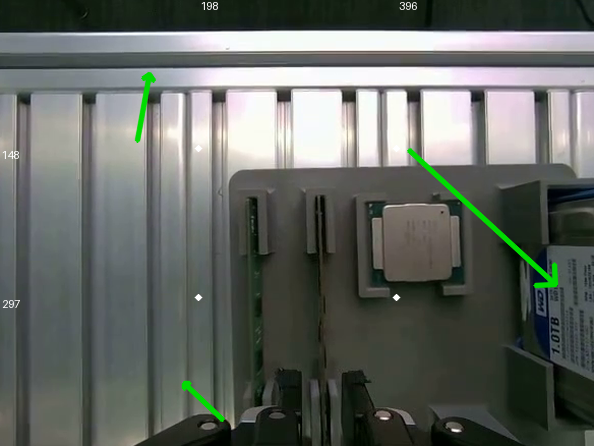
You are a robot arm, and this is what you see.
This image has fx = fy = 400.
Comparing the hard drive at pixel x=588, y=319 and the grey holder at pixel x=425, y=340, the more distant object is the grey holder.
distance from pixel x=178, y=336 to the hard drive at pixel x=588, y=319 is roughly 213mm
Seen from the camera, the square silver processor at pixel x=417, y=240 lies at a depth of 221mm.
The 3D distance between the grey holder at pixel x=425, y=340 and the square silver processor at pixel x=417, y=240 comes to 61mm.
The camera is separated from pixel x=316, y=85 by 247mm.
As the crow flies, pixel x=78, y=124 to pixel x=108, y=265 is 87mm.
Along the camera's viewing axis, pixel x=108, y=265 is 241mm out.
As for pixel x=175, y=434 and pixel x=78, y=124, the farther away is pixel x=78, y=124.
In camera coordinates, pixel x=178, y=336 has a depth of 239mm.
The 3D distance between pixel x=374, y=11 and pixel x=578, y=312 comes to 1149mm.
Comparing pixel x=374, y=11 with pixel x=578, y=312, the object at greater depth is pixel x=374, y=11.
